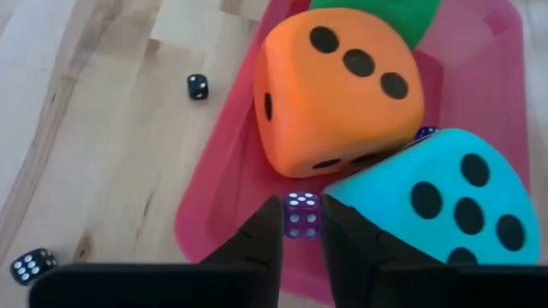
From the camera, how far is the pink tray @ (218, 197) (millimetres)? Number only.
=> 185
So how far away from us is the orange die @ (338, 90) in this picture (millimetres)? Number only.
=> 134
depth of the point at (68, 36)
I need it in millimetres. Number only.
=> 195
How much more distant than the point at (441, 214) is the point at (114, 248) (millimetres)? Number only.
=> 38
